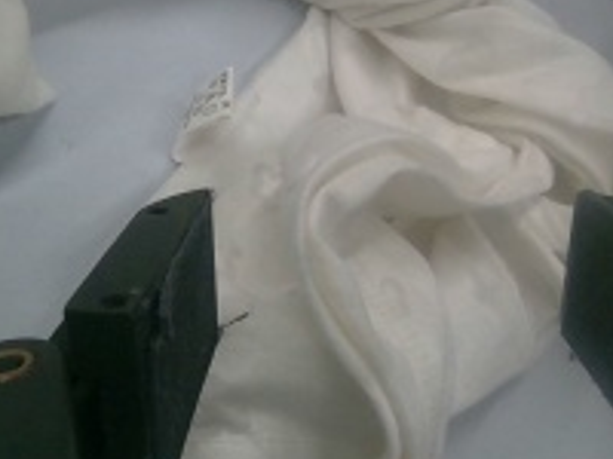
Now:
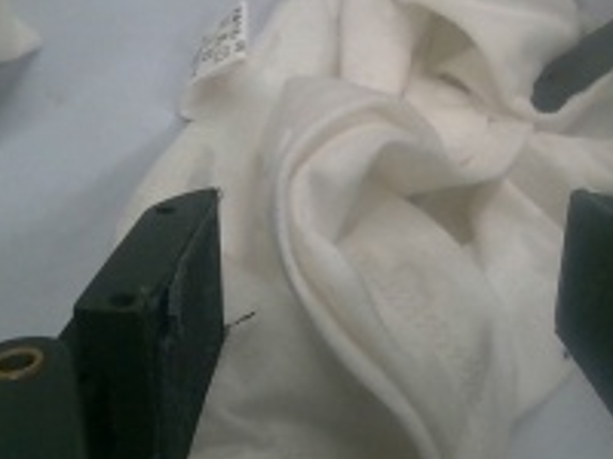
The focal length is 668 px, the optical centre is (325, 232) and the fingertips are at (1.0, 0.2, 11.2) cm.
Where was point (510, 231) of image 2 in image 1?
[463, 262]
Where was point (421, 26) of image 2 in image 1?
[406, 83]
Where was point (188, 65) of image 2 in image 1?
[180, 119]
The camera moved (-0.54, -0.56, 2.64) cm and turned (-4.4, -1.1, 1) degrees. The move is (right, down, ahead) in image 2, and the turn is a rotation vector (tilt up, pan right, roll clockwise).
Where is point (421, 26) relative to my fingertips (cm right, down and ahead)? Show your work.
In image 1: (406, 83)
Lens distortion: small
Corrected for the turn = (406, 83) rotated by (4.4, 1.1, -1) degrees = (418, 26)
Shift in x = 418 - 421 = -3 px, too small to triangulate
Depth by eye ≈ 16.7 cm
Right of the camera = (x - centre x) · depth / focal length = (421 - 325) · 16.7 / 668 = 2.4 cm
Down from the camera = (y - centre y) · depth / focal length = (26 - 232) · 16.7 / 668 = -5.1 cm
From the fingertips = (right, down, depth) - fingertips = (2.4, -5.1, 16.7) - (1.0, 0.2, 11.2) = (1.4, -5.3, 5.5) cm
Between the fingers? no
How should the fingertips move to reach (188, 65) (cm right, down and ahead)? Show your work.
In image 1: (180, 119)
Lens distortion: small
Corrected for the turn = (180, 119) rotated by (4.4, 1.1, -1) degrees = (189, 68)
Shift in y = 68 - 65 = 3 px, too small to triangulate
Depth by eye ≈ 15.7 cm
Right of the camera = (x - centre x) · depth / focal length = (188 - 325) · 15.7 / 668 = -3.2 cm
Down from the camera = (y - centre y) · depth / focal length = (65 - 232) · 15.7 / 668 = -3.9 cm
From the fingertips = (right, down, depth) - fingertips = (-3.2, -3.9, 15.7) - (1.0, 0.2, 11.2) = (-4.2, -4.1, 4.5) cm
Between the fingers? no
